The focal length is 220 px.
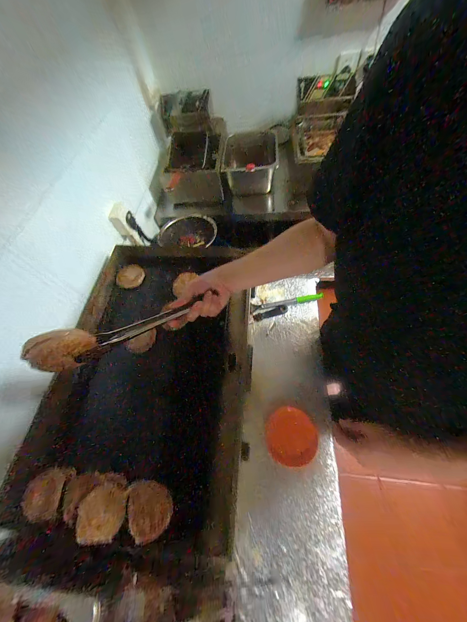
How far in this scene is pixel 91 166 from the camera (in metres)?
0.70

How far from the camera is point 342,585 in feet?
1.56

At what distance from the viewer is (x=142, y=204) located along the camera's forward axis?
953 mm

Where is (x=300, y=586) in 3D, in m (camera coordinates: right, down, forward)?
(0.149, 0.612, 0.479)

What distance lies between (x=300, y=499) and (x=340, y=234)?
2.146 feet

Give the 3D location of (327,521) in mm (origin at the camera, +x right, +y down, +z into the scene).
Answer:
(229, 514, 525)

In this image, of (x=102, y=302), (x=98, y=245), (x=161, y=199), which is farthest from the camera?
(x=161, y=199)

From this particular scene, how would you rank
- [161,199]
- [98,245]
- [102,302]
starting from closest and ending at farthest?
[102,302] → [98,245] → [161,199]

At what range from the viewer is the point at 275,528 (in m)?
0.54

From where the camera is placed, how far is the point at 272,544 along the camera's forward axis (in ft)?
1.71

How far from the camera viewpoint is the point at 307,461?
1.937 feet

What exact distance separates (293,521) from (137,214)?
4.001 feet

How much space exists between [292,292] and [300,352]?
237 millimetres

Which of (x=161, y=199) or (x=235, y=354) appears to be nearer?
(x=235, y=354)

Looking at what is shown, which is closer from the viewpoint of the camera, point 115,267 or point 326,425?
point 326,425

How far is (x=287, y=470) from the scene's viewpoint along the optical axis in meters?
0.59

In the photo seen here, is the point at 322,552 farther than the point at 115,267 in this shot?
No

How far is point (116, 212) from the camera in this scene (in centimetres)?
81.6

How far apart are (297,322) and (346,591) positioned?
652mm

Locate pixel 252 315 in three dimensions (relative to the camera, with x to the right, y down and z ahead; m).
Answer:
(0.072, 0.016, 0.801)

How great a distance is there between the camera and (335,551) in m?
0.50

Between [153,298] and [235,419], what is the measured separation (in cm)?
48.5

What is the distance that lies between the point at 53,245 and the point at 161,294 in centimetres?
38.3
